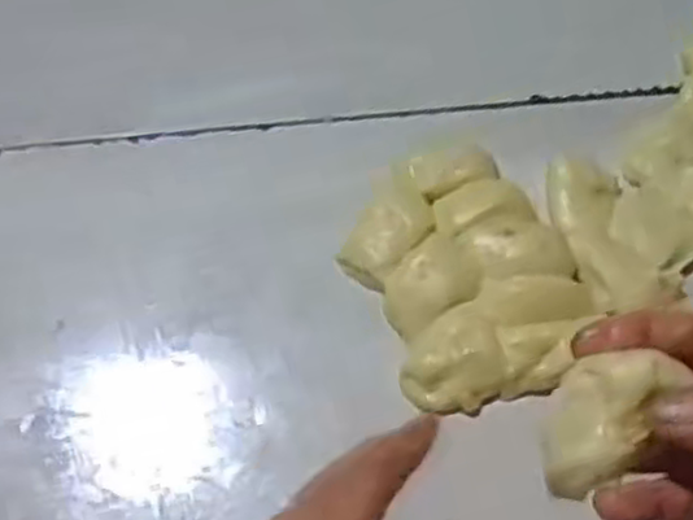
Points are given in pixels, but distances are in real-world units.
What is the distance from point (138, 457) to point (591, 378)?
27.2 centimetres

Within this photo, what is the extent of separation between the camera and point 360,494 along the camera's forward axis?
0.293 metres

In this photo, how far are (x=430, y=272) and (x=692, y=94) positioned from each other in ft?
0.634

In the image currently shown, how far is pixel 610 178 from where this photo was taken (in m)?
0.474

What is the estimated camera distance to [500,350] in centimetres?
42.5

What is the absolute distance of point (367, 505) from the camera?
0.962ft

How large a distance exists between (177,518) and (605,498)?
257 mm

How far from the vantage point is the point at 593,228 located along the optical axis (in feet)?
1.498

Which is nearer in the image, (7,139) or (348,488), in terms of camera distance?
(348,488)

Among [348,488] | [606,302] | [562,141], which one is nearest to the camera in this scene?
[348,488]

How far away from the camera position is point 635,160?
0.487 metres

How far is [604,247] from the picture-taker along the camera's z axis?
17.69 inches

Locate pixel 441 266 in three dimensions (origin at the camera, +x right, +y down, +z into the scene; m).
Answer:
(0.048, 0.003, 0.443)

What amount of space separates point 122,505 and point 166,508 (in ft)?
0.070

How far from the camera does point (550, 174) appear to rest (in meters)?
0.476

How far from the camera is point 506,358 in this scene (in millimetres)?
423

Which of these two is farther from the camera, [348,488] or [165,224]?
[165,224]

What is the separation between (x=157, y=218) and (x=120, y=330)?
6.4 cm

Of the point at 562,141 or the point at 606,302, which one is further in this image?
the point at 562,141

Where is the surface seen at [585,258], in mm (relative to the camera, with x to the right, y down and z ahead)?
(122, -1, 447)

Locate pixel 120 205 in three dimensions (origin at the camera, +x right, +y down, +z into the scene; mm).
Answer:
(-118, -28, 503)

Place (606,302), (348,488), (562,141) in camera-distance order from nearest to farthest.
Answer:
(348,488) < (606,302) < (562,141)

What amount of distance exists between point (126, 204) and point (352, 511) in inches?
10.53
